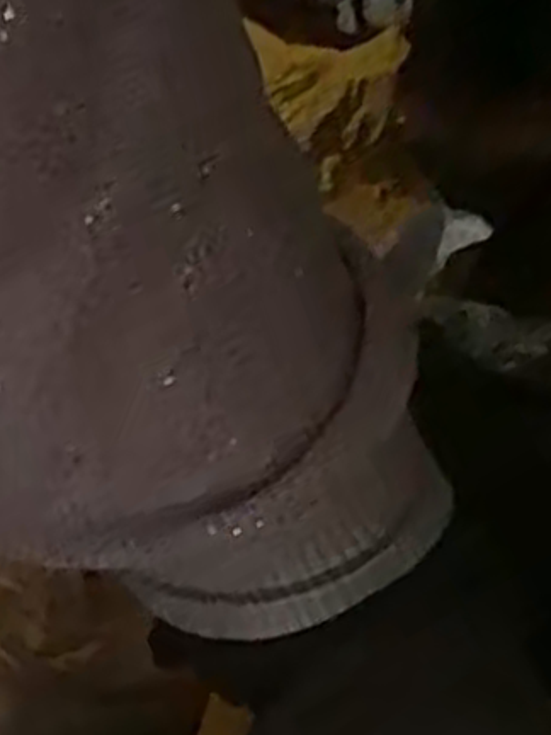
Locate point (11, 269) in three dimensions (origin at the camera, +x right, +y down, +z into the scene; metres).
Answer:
(-0.042, -0.015, 0.202)

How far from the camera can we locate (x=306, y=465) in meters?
0.239

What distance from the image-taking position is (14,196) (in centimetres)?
19.7

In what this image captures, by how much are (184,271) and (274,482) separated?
0.045 m

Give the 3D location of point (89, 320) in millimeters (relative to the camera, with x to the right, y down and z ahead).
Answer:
(-32, -8, 213)

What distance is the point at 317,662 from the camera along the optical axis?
25.3 centimetres

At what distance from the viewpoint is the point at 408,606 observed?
0.839 ft

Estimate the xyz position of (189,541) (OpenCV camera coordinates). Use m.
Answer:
(-0.016, 0.033, 0.235)

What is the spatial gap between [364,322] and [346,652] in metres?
0.067

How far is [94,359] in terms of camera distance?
0.216 m

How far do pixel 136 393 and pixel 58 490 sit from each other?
0.025 meters

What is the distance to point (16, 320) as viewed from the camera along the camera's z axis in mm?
207

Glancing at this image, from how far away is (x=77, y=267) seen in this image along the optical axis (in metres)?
0.206

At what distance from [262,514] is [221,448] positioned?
1.5 centimetres

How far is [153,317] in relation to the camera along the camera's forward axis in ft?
0.718

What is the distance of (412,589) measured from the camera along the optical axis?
257mm
